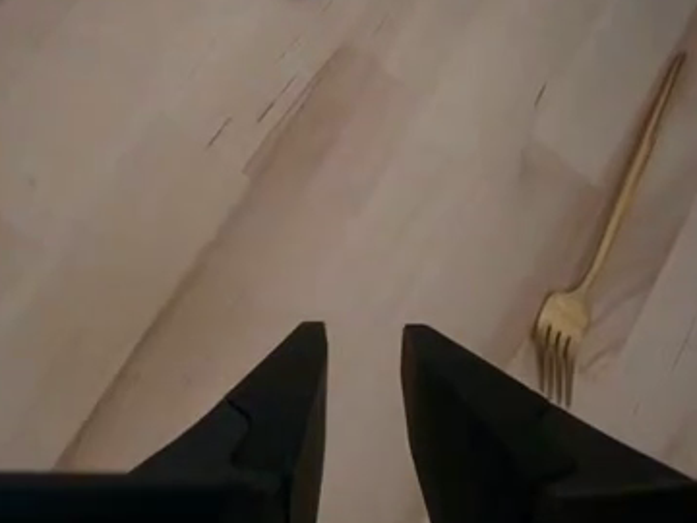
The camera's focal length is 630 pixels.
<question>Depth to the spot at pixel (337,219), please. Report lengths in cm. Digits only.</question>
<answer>25.8</answer>
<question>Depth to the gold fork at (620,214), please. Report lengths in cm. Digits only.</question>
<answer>30.0</answer>
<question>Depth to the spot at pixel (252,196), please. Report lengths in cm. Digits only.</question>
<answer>24.7</answer>
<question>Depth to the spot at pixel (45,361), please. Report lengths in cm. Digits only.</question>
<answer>22.1</answer>
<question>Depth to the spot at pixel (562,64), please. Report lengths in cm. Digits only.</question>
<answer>29.5</answer>
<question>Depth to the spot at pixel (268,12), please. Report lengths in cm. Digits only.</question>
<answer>25.2</answer>
